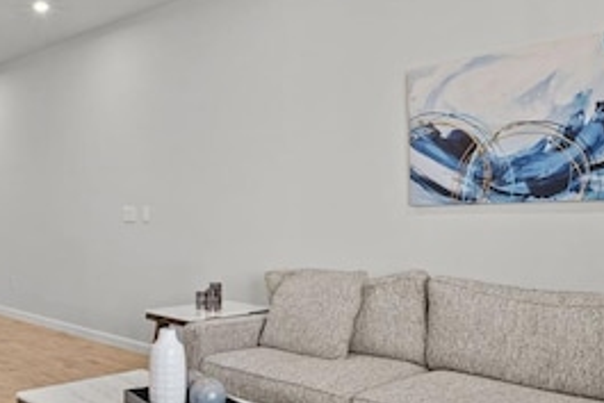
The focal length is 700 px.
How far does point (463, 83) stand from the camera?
358 centimetres

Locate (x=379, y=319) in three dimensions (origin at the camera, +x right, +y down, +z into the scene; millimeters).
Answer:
(342, 560, 3368)

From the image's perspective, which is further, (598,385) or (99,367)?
(99,367)

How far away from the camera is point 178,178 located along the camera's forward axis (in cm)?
502

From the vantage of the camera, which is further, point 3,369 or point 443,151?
point 3,369

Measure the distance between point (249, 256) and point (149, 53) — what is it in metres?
1.89

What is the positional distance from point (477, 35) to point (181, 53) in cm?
228

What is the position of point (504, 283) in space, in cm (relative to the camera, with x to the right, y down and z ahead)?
(92, 39, 345)

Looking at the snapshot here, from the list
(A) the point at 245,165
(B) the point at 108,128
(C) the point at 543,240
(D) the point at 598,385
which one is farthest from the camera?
(B) the point at 108,128

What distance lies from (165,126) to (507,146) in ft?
8.62

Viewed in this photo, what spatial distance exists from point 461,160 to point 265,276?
1.29 meters

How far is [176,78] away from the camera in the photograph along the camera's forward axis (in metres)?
5.07

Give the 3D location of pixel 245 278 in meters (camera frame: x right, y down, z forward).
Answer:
(-0.39, 0.51, 4.55)

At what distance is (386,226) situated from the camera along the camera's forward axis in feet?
12.6

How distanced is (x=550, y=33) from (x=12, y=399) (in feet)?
11.3

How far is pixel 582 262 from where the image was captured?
10.6ft

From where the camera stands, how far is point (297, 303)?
137 inches

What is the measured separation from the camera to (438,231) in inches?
144

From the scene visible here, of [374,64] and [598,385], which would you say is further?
[374,64]

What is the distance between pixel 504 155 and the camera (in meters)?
3.43

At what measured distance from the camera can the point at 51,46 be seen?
6278 mm

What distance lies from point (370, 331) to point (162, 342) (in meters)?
1.46

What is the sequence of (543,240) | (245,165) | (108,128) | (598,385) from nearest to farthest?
1. (598,385)
2. (543,240)
3. (245,165)
4. (108,128)
